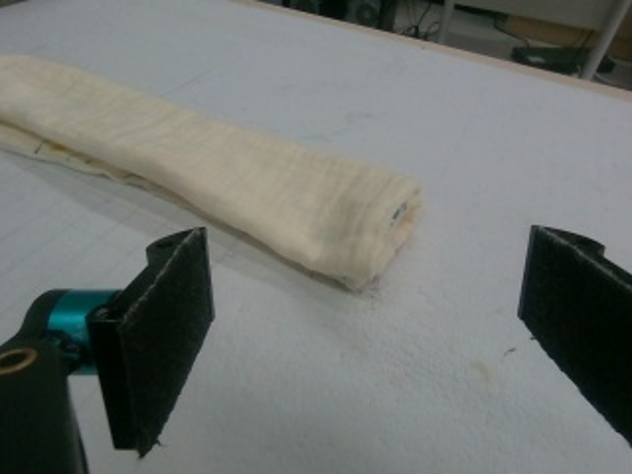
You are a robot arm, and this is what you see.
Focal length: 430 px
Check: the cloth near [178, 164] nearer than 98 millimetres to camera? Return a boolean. false
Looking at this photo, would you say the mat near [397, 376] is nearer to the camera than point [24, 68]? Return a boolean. true
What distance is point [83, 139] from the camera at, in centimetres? Estimated at 23.2 centimetres.
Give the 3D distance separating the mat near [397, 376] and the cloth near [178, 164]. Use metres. Close to 0.144 metres.
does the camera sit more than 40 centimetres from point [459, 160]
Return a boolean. false
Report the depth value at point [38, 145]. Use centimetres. It's about 25.4 centimetres away.
